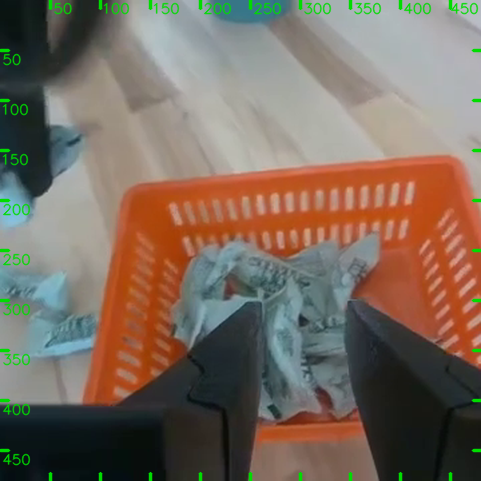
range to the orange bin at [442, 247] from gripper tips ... 11.4 cm.
